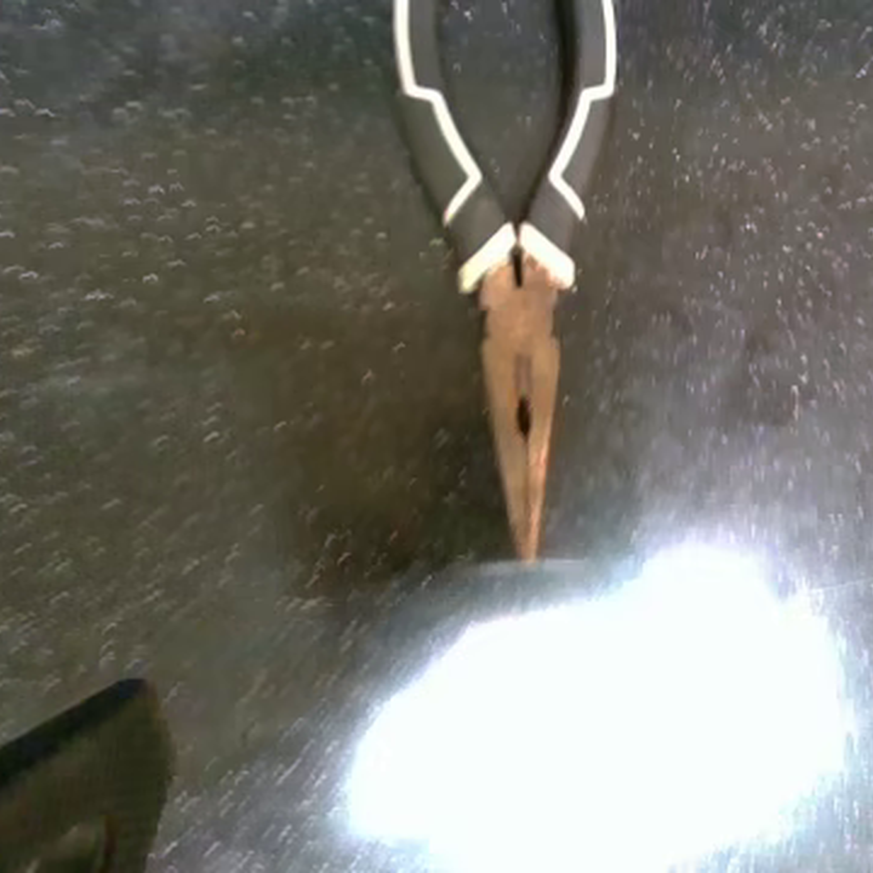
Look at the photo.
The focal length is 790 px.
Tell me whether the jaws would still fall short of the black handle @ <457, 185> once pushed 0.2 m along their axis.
no
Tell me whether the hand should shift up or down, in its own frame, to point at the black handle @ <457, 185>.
Go up.
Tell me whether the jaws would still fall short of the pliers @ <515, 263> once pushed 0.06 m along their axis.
yes
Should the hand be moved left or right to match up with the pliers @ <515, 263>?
Looks like left.
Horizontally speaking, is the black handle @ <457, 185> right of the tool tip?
no
